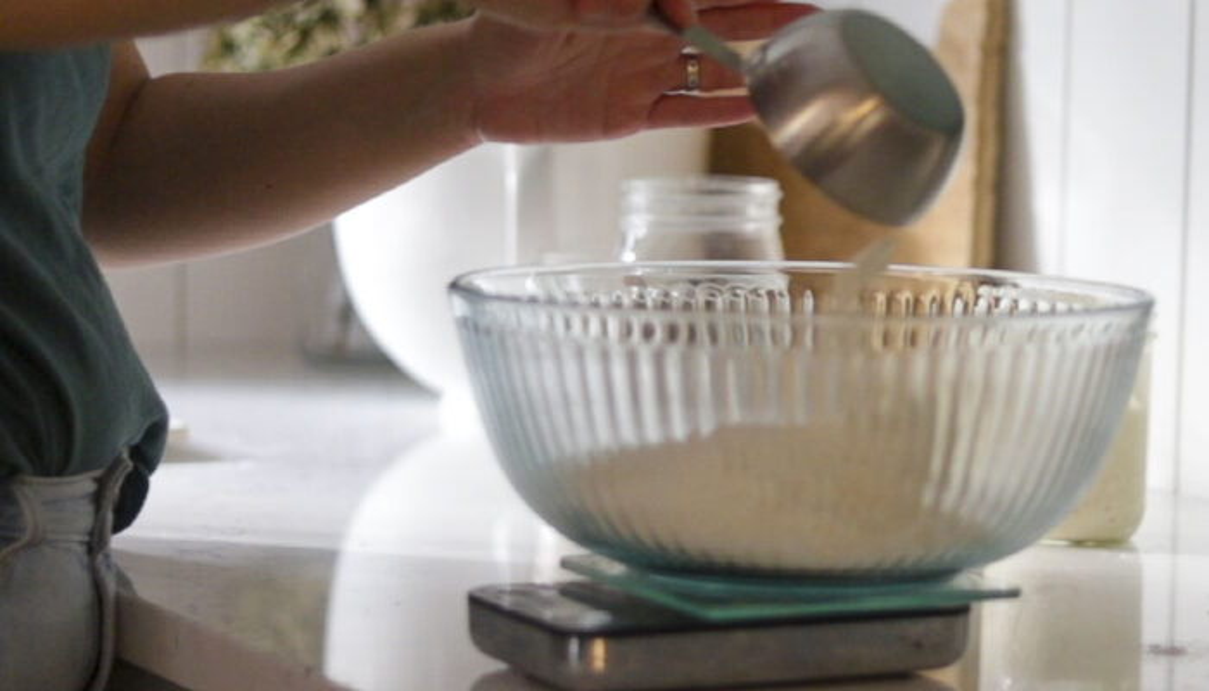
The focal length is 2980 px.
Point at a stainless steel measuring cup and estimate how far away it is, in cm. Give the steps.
Position in the image: (852, 107)
Edges: (665, 21), (949, 177)
Apparent size = sqrt((949 - 665)^2 + (177 - 21)^2) = 324 px
Actual size: about 11.4 cm
Depth = focal length * actual size / apparent size = 2980 * 11.4 / 324 = 104.9 cm
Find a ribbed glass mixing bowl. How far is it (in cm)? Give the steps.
Position in the image: (798, 408)
Edges: (477, 398), (1120, 413)
Apparent size = sqrt((1120 - 477)^2 + (413 - 398)^2) = 643 px
Actual size: about 22.4 cm
Depth = focal length * actual size / apparent size = 2980 * 22.4 / 643 = 103.8 cm
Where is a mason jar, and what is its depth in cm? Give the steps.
Position in the image: (700, 218)
Edges: (620, 220), (779, 218)
Apparent size = sqrt((779 - 620)^2 + (220 - 218)^2) = 159 px
Actual size: about 9.1 cm
Depth = focal length * actual size / apparent size = 2980 * 9.1 / 159 = 170.6 cm
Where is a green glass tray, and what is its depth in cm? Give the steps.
Position in the image: (786, 593)
Edges: (562, 562), (1014, 596)
Apparent size = sqrt((1014 - 562)^2 + (596 - 562)^2) = 453 px
Actual size: about 16.1 cm
Depth = focal length * actual size / apparent size = 2980 * 16.1 / 453 = 105.9 cm
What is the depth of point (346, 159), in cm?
141.1
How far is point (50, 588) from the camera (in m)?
1.22
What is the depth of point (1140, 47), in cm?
165.5
